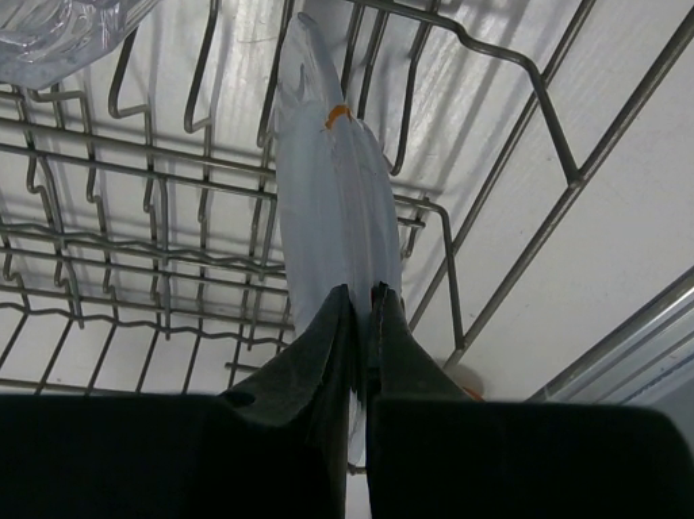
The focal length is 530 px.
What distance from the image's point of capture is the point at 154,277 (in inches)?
13.90

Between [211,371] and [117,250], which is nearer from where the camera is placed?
[117,250]

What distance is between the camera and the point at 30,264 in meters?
0.350

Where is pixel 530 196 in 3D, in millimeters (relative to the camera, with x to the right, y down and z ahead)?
(103, -35, 290)

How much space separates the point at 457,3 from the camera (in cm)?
20.9

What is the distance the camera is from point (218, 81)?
0.244 meters

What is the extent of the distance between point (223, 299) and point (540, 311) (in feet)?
0.729

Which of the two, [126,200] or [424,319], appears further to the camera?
[424,319]

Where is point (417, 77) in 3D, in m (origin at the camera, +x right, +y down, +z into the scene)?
(0.032, -0.083, 0.237)

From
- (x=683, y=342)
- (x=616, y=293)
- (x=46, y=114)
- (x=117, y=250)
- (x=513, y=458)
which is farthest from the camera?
(x=683, y=342)

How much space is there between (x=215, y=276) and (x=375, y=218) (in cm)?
22.7

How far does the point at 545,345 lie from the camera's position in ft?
1.338

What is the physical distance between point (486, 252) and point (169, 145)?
192 millimetres

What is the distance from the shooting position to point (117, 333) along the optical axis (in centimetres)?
40.9

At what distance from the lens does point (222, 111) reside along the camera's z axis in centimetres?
25.7

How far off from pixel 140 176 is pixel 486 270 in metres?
0.214

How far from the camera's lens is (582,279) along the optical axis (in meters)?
0.344

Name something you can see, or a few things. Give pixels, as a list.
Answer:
- plate (333, 204)
